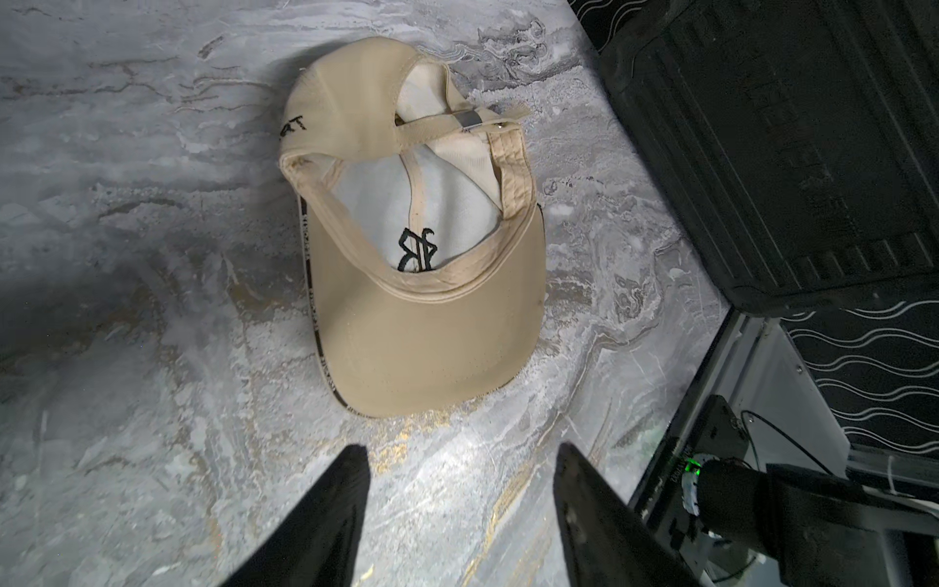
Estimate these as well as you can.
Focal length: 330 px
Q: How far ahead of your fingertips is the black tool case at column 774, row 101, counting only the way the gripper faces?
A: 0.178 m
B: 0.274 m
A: B
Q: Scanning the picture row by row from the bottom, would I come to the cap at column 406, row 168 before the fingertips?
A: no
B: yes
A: A
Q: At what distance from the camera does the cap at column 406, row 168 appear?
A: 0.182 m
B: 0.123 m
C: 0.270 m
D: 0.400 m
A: C
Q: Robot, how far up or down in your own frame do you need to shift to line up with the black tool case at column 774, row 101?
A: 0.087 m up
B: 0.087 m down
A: A
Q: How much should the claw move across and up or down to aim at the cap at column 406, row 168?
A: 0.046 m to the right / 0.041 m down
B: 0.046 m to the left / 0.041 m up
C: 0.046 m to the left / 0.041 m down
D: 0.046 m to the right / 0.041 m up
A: B
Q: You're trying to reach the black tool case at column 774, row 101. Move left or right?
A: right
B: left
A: A
